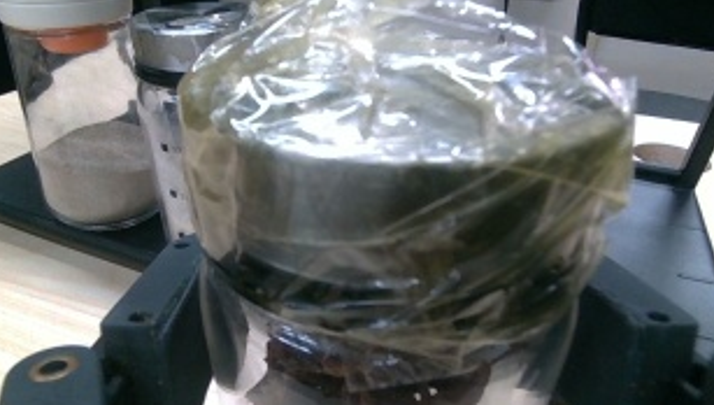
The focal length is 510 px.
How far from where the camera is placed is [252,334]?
2.68 inches

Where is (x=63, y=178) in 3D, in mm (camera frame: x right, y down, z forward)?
(-143, -12, 241)

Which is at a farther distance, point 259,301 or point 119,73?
point 119,73

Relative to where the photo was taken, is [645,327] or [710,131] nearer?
[645,327]

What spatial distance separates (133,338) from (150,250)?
0.19 m

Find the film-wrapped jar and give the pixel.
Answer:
(396,257)

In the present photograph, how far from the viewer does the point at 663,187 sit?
0.32 meters

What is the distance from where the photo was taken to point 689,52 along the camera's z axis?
1.43 meters

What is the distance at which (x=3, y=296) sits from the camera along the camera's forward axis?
0.23 meters

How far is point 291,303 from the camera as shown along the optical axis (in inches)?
2.42

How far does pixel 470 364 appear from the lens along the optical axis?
0.216 ft

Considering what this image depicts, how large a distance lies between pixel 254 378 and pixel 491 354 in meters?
0.03

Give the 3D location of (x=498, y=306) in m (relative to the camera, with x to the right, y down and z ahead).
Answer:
(0.017, 0.013, 0.063)

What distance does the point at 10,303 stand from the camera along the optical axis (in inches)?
8.89

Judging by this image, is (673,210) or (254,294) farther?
(673,210)

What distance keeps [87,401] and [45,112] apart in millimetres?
214

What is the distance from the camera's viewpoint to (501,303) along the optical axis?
0.06m

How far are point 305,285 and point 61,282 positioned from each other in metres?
0.23
